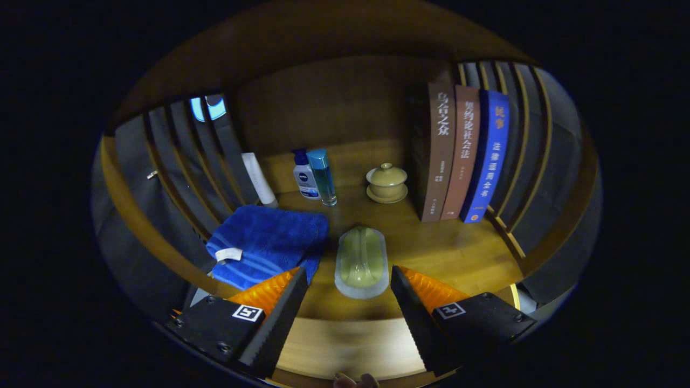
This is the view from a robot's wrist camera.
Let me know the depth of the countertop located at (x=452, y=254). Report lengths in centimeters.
Around 23.0 cm.
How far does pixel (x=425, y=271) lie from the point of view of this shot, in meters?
0.217 m, roughly.
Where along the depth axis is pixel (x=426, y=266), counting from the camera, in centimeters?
Estimated at 22.5 cm.
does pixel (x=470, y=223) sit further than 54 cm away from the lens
nope
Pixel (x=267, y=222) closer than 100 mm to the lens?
nope
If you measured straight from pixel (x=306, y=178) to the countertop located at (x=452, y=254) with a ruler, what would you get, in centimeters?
Straight line: 32.8 cm.
